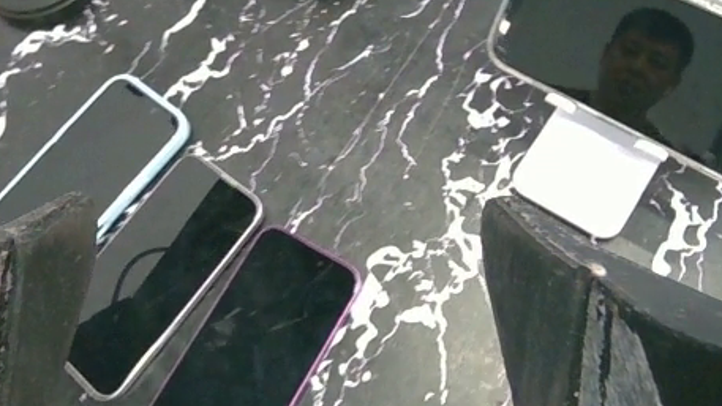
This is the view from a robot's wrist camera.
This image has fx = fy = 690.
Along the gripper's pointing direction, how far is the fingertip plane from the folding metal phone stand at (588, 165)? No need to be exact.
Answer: 16cm
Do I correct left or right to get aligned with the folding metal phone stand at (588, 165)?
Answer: Right
